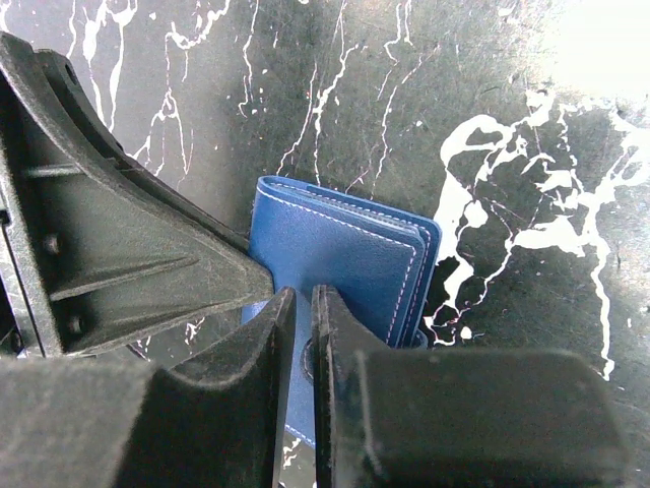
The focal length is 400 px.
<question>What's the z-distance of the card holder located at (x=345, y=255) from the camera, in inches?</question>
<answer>About 5.7 inches</answer>
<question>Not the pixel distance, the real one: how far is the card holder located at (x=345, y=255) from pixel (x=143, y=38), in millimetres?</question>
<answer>About 153 millimetres</answer>
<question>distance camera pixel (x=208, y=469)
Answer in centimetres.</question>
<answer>About 5.2 centimetres</answer>
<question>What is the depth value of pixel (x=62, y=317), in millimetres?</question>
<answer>About 132 millimetres</answer>
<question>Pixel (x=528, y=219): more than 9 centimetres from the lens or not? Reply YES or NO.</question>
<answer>YES</answer>
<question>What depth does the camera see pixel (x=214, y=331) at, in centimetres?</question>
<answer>About 22.2 centimetres</answer>
